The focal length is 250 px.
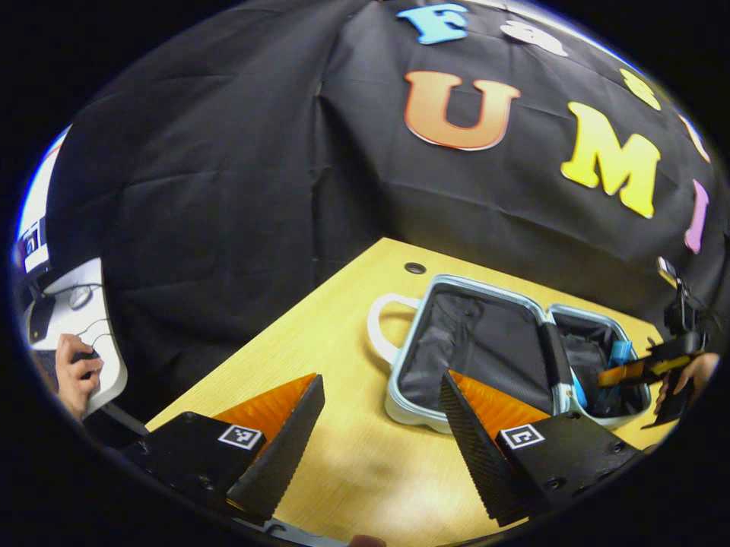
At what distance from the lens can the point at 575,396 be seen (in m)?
0.168

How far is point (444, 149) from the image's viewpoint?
528 millimetres

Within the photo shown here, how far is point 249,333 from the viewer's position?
2.513ft

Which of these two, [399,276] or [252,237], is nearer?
[399,276]

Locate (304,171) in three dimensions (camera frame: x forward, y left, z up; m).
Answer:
(0.637, 0.181, 0.336)

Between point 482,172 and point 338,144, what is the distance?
411mm

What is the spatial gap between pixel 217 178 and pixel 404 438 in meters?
0.719

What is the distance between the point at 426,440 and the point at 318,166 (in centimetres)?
74.9

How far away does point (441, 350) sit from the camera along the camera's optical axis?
11.13 inches

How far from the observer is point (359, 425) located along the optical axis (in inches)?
8.33

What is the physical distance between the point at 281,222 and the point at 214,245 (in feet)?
0.697

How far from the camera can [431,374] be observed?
0.815ft

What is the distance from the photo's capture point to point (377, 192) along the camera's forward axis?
65.5 centimetres

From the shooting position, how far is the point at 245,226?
622 mm

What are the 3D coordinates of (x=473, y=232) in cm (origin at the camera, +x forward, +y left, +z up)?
(59.4, -28.6, 12.5)

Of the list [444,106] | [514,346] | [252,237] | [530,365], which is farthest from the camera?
[252,237]

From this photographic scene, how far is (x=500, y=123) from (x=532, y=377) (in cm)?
63.0

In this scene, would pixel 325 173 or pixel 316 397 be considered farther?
pixel 325 173

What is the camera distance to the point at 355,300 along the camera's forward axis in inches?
16.46

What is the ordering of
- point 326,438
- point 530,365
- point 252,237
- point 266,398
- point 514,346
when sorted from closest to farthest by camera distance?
point 266,398 → point 326,438 → point 530,365 → point 514,346 → point 252,237

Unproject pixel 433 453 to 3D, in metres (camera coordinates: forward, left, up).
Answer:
(0.178, -0.064, -0.212)

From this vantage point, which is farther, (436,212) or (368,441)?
(436,212)

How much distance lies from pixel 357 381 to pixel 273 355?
0.115 metres
